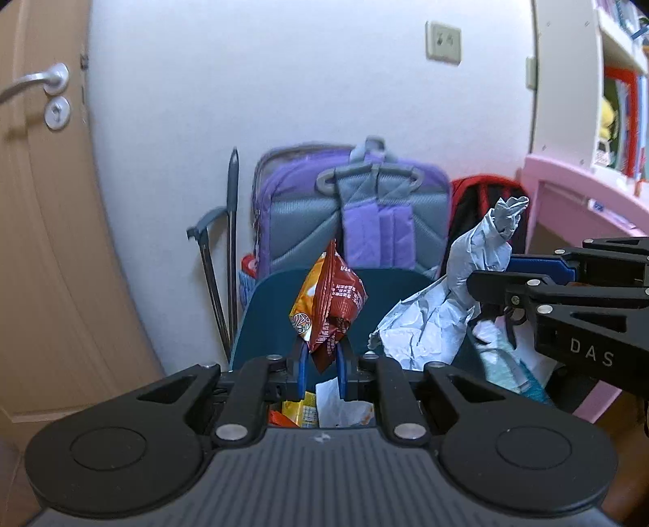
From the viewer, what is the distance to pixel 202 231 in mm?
509

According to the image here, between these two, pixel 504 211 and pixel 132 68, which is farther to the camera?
pixel 132 68

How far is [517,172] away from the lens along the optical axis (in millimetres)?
640

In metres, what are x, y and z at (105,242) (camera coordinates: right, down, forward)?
(-0.410, -0.052, 0.471)

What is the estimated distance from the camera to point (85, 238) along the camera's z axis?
44.6cm

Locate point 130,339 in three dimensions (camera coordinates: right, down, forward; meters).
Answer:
(-0.430, 0.157, 0.578)

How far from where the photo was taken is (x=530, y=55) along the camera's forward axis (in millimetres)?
478

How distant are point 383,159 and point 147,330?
2.285ft

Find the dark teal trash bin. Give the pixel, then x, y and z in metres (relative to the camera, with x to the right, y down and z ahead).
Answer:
[267, 320], at (-0.066, 0.063, 0.371)

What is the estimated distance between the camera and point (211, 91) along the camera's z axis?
466mm

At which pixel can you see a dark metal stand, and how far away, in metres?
(221,259), 0.613 metres

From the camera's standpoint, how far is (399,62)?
19.18 inches

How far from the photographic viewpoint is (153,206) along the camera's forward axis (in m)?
0.55

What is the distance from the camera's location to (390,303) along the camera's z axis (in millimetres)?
406

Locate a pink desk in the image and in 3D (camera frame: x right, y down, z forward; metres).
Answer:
[568,194], at (0.563, -0.170, 0.505)

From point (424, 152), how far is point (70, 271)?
0.78 meters

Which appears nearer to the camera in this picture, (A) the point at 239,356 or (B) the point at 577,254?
(B) the point at 577,254

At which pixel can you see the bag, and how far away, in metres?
(458, 300), 0.174 metres

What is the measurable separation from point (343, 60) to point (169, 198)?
438mm

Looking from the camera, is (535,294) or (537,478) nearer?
(537,478)

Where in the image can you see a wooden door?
(44, 226)

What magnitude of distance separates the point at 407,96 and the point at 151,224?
0.59 metres
